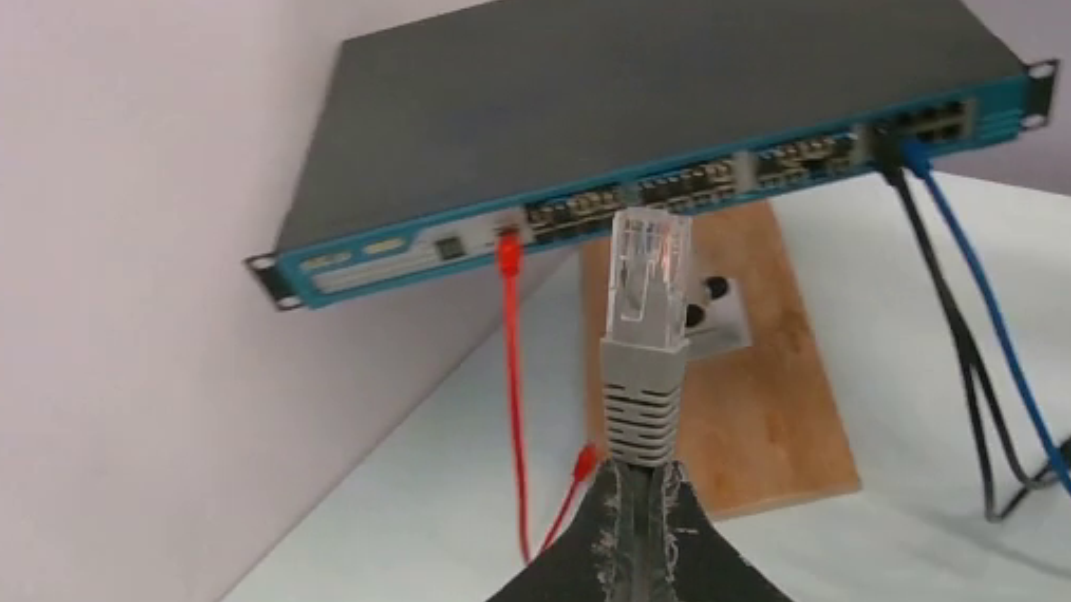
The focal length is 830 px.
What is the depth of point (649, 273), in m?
0.132
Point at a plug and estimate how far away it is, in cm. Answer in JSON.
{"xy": [649, 269], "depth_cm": 13.2}
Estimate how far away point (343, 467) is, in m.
0.808
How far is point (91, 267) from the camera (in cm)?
58.4
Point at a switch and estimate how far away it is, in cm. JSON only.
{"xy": [647, 74], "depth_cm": 52.8}
